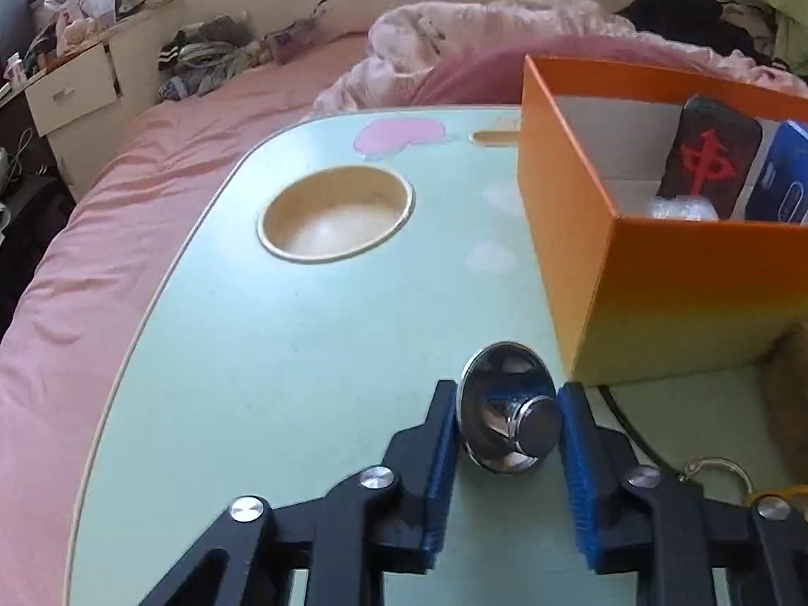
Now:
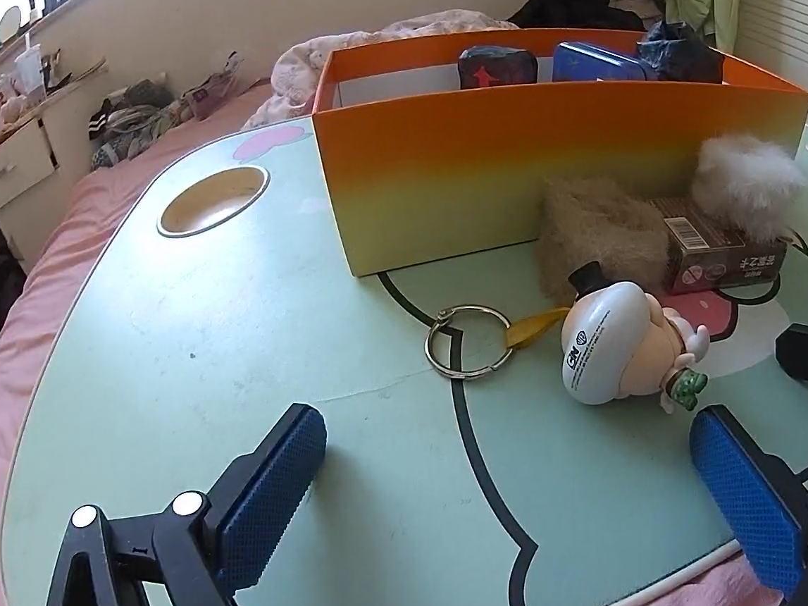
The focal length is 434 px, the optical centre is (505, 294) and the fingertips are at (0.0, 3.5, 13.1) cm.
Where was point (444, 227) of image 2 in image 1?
[683, 354]
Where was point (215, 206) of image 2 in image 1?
[334, 210]
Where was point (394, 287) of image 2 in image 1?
[617, 407]
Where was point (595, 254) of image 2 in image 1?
out of view
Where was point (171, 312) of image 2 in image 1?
[301, 389]
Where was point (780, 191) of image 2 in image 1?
out of view
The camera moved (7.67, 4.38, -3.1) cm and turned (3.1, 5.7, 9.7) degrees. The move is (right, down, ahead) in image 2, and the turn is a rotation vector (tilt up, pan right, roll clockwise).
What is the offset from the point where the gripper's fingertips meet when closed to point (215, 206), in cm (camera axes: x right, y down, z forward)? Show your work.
In image 1: (334, 210)
Lens distortion: too large to triangulate
Depth by eye ≈ 22.0 cm
Right of the camera ≈ -17.8 cm
Down from the camera ≈ -5.4 cm
Offset = (right, down, depth) − fingertips = (-17.8, -5.4, 22.0) − (0.0, 3.5, 13.1) = (-17.8, -8.9, 8.9) cm
Between the fingers? no
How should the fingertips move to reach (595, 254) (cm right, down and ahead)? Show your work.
In image 1: out of view, so can't triangulate
Depth by eye ≈ 14.4 cm
Right of the camera = (x − centre x) × depth / focal length = (595 − 505) × 14.4 / 434 = 3.0 cm
Down from the camera = (y − centre y) × depth / focal length = (254 − 294) × 14.4 / 434 = -1.3 cm
Offset = (right, down, depth) − fingertips = (3.0, -1.3, 14.4) − (0.0, 3.5, 13.1) = (3.0, -4.8, 1.3) cm
Between the fingers? no
